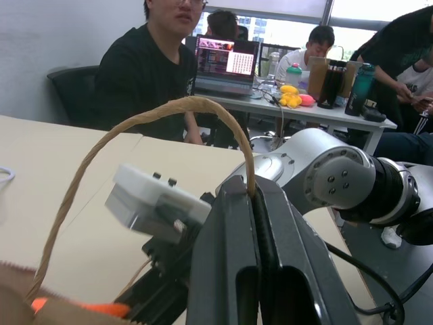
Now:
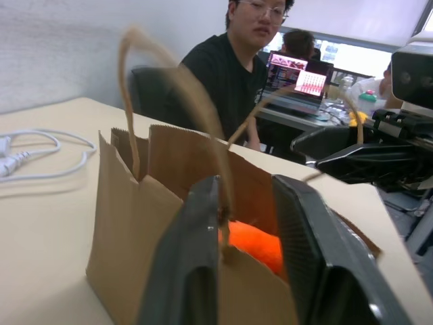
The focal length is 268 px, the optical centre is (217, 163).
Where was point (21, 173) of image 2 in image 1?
out of view
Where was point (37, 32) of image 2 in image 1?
out of view
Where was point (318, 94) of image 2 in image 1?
[249, 73]
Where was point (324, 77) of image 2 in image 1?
[252, 56]
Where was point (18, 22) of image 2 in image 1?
out of view
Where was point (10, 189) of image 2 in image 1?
out of view
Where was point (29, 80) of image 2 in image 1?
out of view
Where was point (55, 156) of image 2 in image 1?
out of view
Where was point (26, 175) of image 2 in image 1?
out of view
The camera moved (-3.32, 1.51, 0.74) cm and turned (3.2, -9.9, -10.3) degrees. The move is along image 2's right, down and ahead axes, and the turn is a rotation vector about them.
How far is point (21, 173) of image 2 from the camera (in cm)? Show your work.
Same point in image 1: out of view, so can't triangulate
Depth ~ 41.8 cm
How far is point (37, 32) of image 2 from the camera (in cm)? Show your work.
Same point in image 1: out of view, so can't triangulate
Depth ~ 67.9 cm
